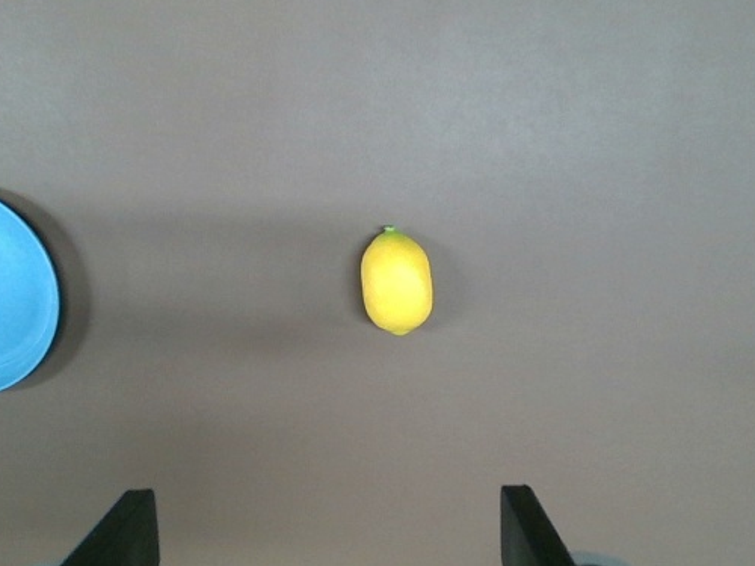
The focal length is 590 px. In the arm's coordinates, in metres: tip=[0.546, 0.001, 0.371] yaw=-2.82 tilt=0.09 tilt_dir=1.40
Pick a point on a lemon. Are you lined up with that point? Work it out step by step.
Lemon: at (397, 278)
Where the gripper would land: (368, 278)
Error right in the image ≈ 0.024 m
Error up in the image ≈ 0.003 m
Image right, in the arm's axes = (cos(yaw), sin(yaw)) = (cos(-2.82), sin(-2.82)) = (-0.949, -0.316)
Image up, in the arm's axes = (-sin(yaw), cos(yaw)) = (0.316, -0.949)
Move = error right · image right + error up · image up = 0.024 · (-0.949, -0.316) + 0.003 · (0.316, -0.949) = (-0.022, -0.010) m
Target = tip + move = (0.546, 0.001) + (-0.022, -0.010) = (0.524, -0.009) m
Distance to move = √((-0.022)² + (-0.010)²) = 0.024 m
Lined up (within 0.02 m)? 0.024 ≥ 0.02, so no
